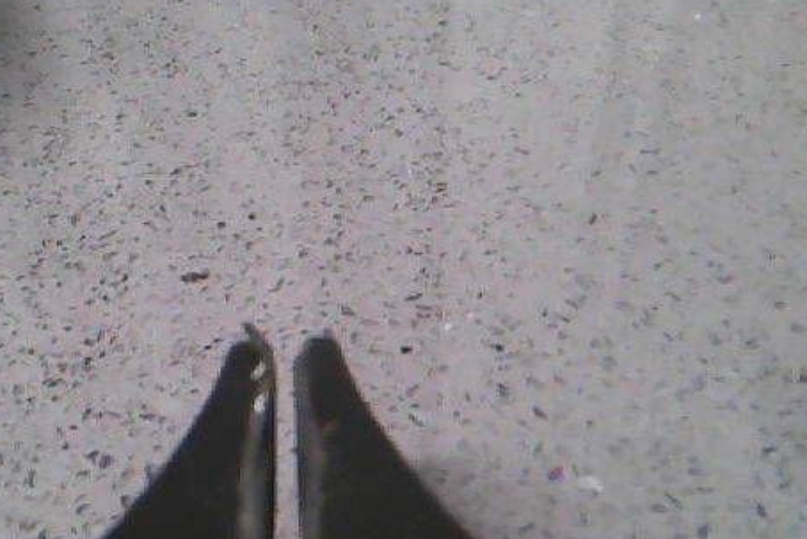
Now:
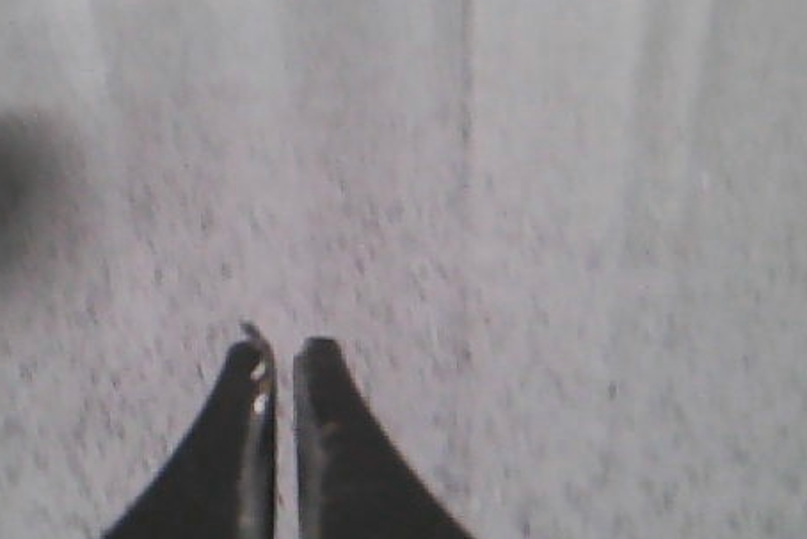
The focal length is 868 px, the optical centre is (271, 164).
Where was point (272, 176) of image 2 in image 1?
[243, 21]
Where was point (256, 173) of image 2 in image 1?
[226, 18]
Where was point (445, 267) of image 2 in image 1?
[424, 108]
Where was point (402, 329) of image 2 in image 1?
[378, 168]
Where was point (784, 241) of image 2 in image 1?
[780, 76]
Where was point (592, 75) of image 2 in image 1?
out of view
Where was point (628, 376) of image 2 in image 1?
[613, 208]
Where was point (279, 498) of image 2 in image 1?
moved
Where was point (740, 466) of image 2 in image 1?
[728, 293]
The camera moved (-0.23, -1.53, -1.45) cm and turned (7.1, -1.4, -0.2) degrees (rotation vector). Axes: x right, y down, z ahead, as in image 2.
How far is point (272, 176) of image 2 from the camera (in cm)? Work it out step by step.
Match in image 1: (243, 21)
Lens distortion: small
Corrected for the turn = (243, 21) rotated by (-7.1, 1.4, 0.2) degrees = (265, 130)
Shift in y = 130 − 176 = -46 px
Pixels from centre = 130 − 164 = -34 px
Depth = (focal length × move down − pixels from centre × move ahead) ÷ shift = (868 × (-1.53) − (-34) × (-1.45)) ÷ (-46) = (-1328.04 − 49.3) ÷ (-46) = -1377.34 ÷ (-46) = 29.9 cm
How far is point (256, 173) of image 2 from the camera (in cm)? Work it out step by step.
Match in image 1: (226, 18)
Lens distortion: small
Corrected for the turn = (226, 18) rotated by (-7.1, 1.4, 0.2) degrees = (248, 127)
Shift in y = 127 − 173 = -46 px
Pixels from centre = 127 − 164 = -37 px
Depth = (focal length × move down − pixels from centre × move ahead) ÷ shift = (868 × (-1.53) − (-37) × (-1.45)) ÷ (-46) = (-1328.04 − 53.65) ÷ (-46) = -1381.69 ÷ (-46) = 30.0 cm
